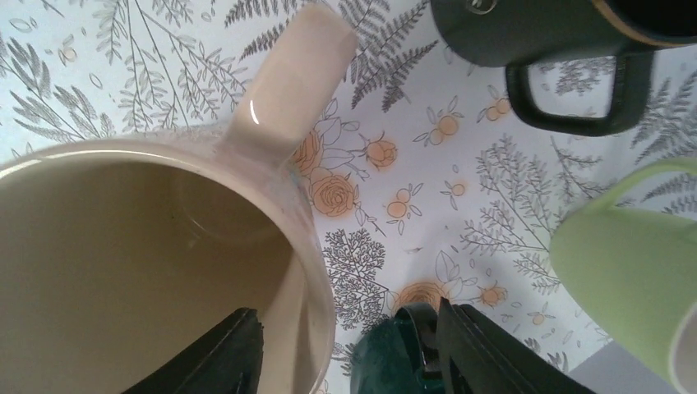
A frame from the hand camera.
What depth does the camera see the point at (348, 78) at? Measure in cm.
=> Roughly 20 cm from the viewpoint.
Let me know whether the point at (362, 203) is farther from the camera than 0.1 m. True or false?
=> true
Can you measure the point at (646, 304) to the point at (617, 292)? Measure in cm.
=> About 2 cm.
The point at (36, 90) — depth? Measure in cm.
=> It's about 19 cm away.
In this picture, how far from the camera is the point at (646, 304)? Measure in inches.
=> I'd say 7 in.
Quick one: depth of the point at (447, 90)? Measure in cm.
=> It's roughly 21 cm from the lens.
